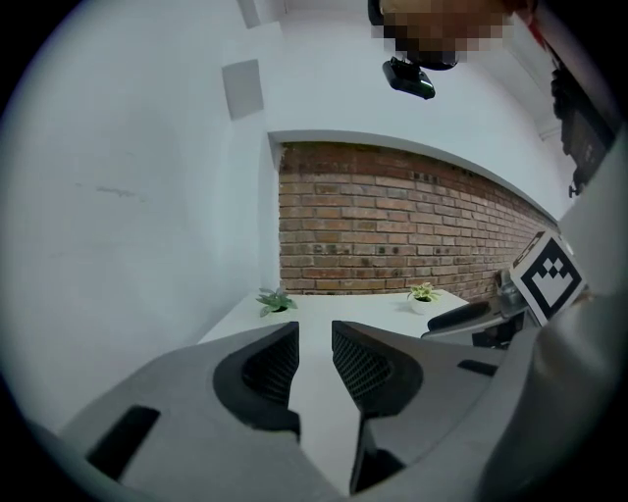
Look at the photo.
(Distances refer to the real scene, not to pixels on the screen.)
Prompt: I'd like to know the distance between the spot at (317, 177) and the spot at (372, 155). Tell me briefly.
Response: 312mm

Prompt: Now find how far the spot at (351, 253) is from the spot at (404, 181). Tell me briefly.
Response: Best guess: 475mm.

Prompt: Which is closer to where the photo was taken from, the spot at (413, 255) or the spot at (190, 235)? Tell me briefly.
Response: It looks like the spot at (190, 235) is nearer.

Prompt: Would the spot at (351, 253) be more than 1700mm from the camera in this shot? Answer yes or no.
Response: No.

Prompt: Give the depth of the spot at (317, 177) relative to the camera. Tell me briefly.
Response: Looks like 663mm.

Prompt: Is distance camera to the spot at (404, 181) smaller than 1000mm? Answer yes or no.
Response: Yes.

